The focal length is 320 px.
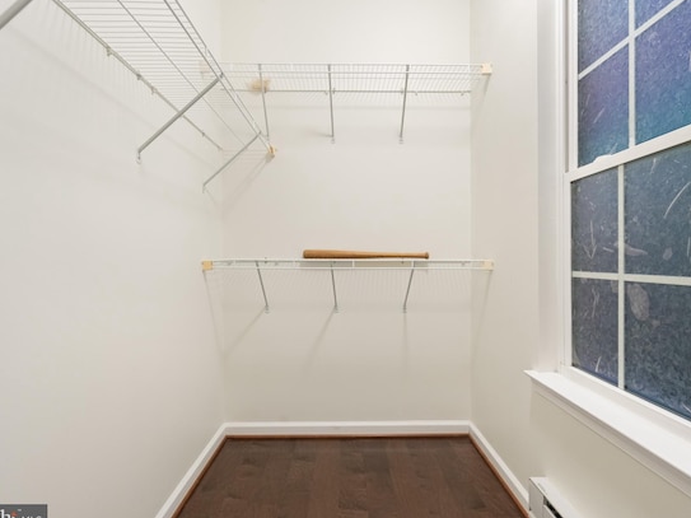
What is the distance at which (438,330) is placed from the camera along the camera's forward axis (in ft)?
6.28

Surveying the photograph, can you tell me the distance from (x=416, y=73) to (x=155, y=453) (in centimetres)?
213

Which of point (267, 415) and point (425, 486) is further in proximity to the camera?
point (267, 415)

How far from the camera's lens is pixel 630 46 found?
0.93m

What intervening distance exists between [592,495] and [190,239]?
186cm

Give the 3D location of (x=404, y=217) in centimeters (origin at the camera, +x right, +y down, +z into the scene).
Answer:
(36, -25, 191)

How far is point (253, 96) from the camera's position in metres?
1.95

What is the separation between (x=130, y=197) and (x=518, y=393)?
1737 millimetres

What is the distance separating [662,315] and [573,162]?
2.06ft

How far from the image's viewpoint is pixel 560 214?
1199 millimetres

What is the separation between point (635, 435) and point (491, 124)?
1441 millimetres

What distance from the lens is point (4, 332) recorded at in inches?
30.2

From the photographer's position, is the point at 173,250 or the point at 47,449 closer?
the point at 47,449

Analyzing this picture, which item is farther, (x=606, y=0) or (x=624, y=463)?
(x=606, y=0)

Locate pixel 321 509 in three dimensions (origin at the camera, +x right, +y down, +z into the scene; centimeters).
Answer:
(-10, 109, 138)

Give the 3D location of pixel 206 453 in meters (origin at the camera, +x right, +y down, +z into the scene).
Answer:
(-0.72, 1.03, 1.73)

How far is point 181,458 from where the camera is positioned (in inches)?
59.0

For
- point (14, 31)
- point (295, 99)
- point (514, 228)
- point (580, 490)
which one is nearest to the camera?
point (14, 31)

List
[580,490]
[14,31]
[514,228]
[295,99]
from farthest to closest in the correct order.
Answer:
[295,99] → [514,228] → [580,490] → [14,31]

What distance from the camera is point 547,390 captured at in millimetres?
1128

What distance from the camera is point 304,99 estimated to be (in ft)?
6.31

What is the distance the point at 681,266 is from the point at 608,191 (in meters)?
0.34

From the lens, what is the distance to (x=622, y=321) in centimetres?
95
